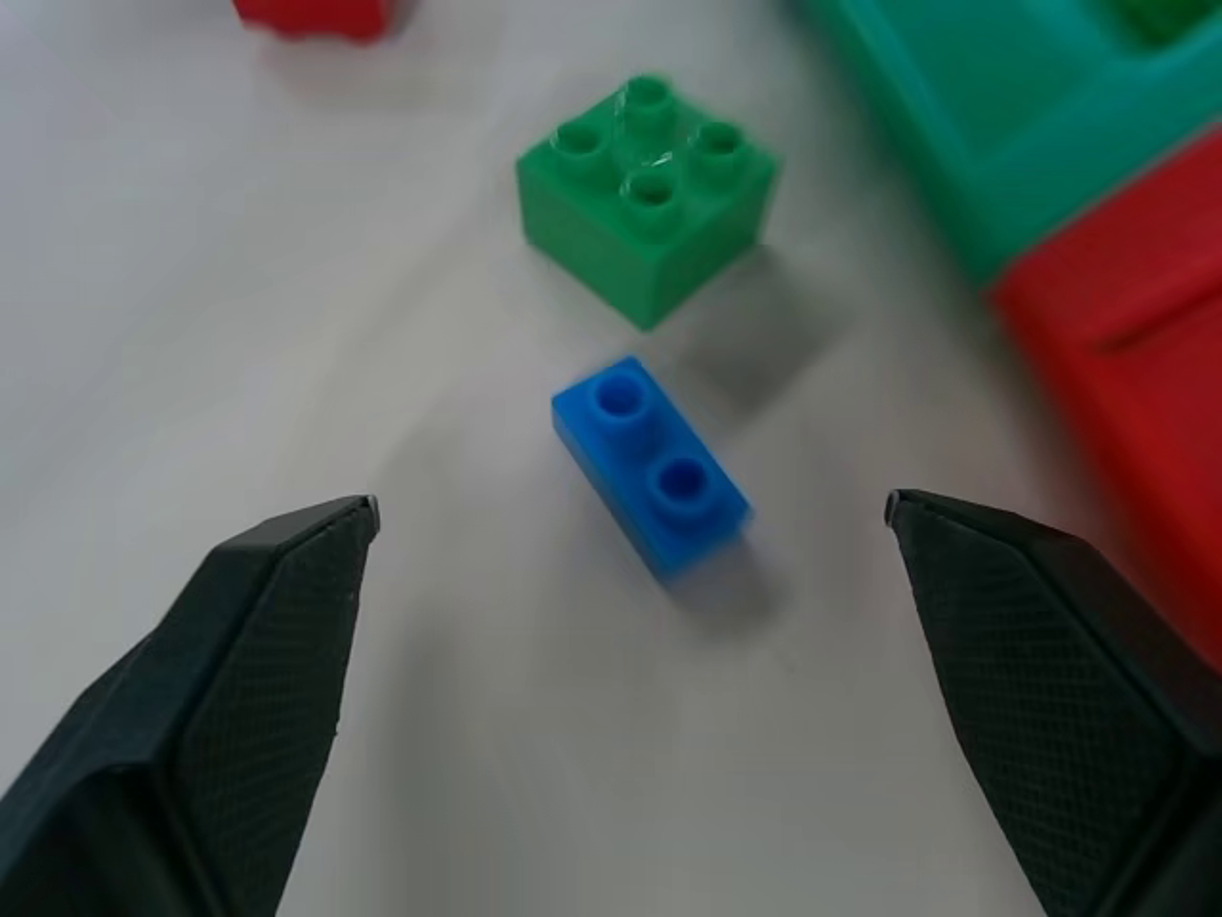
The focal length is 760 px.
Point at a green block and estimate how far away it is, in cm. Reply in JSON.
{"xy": [646, 191], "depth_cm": 13.0}
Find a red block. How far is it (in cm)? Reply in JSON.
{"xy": [1114, 306], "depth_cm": 9.7}
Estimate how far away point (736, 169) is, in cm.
13.1
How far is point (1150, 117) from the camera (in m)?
0.099
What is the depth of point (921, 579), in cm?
9.5
